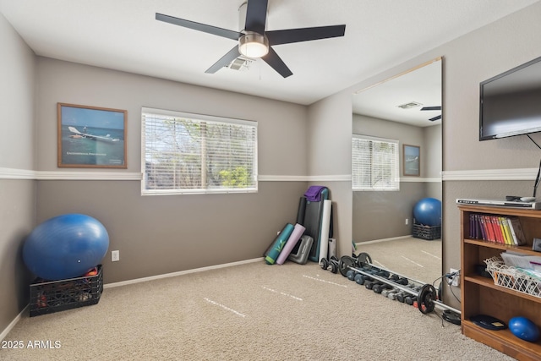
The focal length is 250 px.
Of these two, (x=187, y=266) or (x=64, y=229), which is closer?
(x=64, y=229)

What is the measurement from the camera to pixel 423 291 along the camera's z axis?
2371mm

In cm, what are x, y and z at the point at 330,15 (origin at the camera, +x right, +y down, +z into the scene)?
(50, -136, 210)

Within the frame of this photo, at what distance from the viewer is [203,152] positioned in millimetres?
3621

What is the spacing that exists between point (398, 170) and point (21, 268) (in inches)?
160

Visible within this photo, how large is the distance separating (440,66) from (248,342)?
10.0 feet

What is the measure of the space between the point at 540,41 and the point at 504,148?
0.81 meters

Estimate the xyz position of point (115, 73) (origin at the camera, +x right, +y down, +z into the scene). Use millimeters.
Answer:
(-1872, -1296, 3074)

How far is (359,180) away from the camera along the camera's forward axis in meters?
3.56

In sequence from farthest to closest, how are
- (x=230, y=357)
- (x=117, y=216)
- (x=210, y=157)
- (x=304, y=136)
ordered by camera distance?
(x=304, y=136) → (x=210, y=157) → (x=117, y=216) → (x=230, y=357)

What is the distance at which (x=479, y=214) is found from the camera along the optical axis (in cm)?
211

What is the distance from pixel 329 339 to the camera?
198 centimetres

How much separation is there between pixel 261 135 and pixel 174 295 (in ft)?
8.27

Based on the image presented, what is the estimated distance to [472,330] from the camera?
2.02 m

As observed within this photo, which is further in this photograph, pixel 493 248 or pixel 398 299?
pixel 398 299

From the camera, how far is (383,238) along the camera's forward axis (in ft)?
10.9

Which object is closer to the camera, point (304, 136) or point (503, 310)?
point (503, 310)

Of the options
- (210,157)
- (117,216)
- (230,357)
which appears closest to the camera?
(230,357)

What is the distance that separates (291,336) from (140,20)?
114 inches

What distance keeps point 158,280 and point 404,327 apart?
2.76 m

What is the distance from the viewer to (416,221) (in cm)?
288

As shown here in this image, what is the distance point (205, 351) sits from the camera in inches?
72.9

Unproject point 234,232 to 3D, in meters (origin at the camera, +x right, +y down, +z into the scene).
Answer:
(-0.54, 0.77, 3.81)
